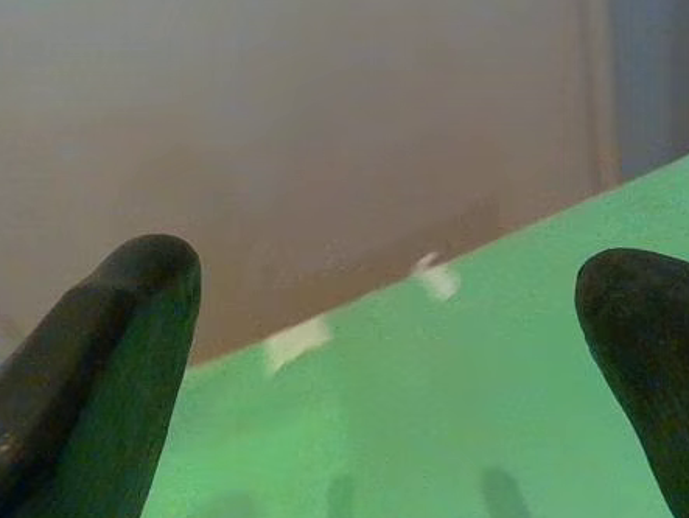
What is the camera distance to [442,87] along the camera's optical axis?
83.5 centimetres

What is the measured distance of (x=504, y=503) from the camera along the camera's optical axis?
308 millimetres

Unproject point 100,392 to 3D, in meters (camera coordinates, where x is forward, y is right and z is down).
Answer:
(0.066, -0.025, 0.014)

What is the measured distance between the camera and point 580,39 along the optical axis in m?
0.86

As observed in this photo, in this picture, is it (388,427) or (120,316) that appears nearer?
(120,316)

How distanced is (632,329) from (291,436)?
0.31 meters

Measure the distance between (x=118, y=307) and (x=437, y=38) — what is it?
79.1 centimetres

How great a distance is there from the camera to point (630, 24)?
0.86 m

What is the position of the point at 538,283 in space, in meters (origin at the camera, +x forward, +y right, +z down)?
(0.415, 0.128, 0.016)

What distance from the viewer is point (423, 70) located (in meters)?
0.81

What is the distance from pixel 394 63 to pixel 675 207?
454 mm

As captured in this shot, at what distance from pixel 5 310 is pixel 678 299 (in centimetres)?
88.7

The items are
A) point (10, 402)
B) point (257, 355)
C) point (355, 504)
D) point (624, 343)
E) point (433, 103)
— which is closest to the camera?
point (10, 402)

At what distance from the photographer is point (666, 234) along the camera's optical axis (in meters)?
0.42

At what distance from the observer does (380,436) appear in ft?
1.18

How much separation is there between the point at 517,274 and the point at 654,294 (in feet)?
1.15

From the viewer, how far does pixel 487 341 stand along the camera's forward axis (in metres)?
0.39

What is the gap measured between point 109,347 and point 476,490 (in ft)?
0.93

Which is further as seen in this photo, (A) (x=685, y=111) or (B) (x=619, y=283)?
(A) (x=685, y=111)

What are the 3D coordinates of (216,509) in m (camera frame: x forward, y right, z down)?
(0.356, -0.069, 0.137)

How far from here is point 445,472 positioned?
0.33 m

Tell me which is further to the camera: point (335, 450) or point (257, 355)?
point (257, 355)

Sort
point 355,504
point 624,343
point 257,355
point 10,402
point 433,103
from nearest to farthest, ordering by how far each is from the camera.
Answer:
point 10,402, point 624,343, point 355,504, point 257,355, point 433,103
